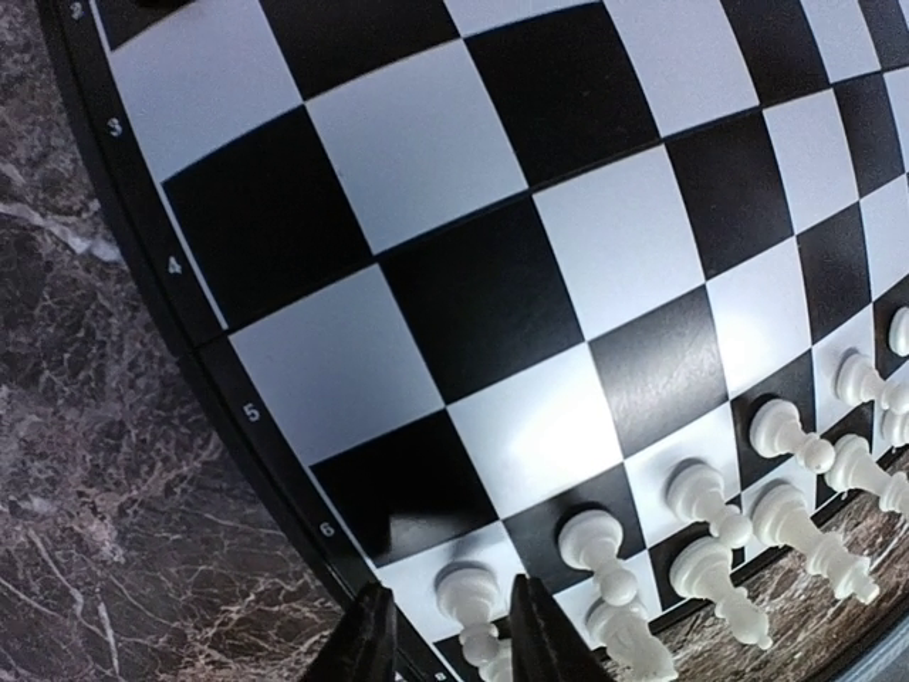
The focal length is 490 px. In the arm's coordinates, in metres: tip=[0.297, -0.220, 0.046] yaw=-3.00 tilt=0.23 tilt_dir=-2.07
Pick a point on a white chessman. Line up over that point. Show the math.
White chessman: at (696, 498)
Where the gripper would land: (444, 558)
Gap right in the picture ≈ 0.061 m
Gap up in the picture ≈ 0.012 m
Picture right, in the arm's axes = (cos(yaw), sin(yaw)) = (cos(-3.00), sin(-3.00)) = (-0.990, -0.141)
Picture up, in the arm's axes = (-sin(yaw), cos(yaw)) = (0.141, -0.990)
Move = gap right * picture right + gap up * picture up = 0.061 * (-0.990, -0.141) + 0.012 * (0.141, -0.990) = (-0.059, -0.020) m
Target = tip + move = (0.297, -0.220) + (-0.059, -0.020) = (0.238, -0.240) m
Length of the move = sqrt((-0.059)^2 + (-0.020)^2) = 0.062 m
Lined up already (within 0.02 m)? 0.062 >= 0.02, so no
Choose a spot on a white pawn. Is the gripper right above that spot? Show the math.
White pawn: at (699, 574)
Where the gripper would land: (444, 558)
Gap right in the picture ≈ 0.069 m
Gap up in the picture ≈ -0.014 m
Picture right, in the arm's axes = (cos(yaw), sin(yaw)) = (cos(-3.00), sin(-3.00)) = (-0.990, -0.141)
Picture up, in the arm's axes = (-sin(yaw), cos(yaw)) = (0.141, -0.990)
Move = gap right * picture right + gap up * picture up = 0.069 * (-0.990, -0.141) + (-0.014) * (0.141, -0.990) = (-0.070, 0.004) m
Target = tip + move = (0.297, -0.220) + (-0.070, 0.004) = (0.227, -0.216) m
Length of the move = sqrt((-0.070)^2 + 0.004^2) = 0.070 m
Lined up (within 0.02 m)? 0.070 >= 0.02, so no
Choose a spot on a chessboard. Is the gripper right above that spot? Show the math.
Chessboard: at (480, 263)
Where the gripper would land: (444, 558)
Gap right in the picture ≈ 0.009 m
Gap up in the picture ≈ 0.067 m
Picture right, in the arm's axes = (cos(yaw), sin(yaw)) = (cos(-3.00), sin(-3.00)) = (-0.990, -0.141)
Picture up, in the arm's axes = (-sin(yaw), cos(yaw)) = (0.141, -0.990)
Move = gap right * picture right + gap up * picture up = 0.009 * (-0.990, -0.141) + 0.067 * (0.141, -0.990) = (0.001, -0.068) m
Target = tip + move = (0.297, -0.220) + (0.001, -0.068) = (0.298, -0.288) m
Length of the move = sqrt(0.001^2 + (-0.068)^2) = 0.068 m
Lined up (within 0.02 m)? 0.068 >= 0.02, so no
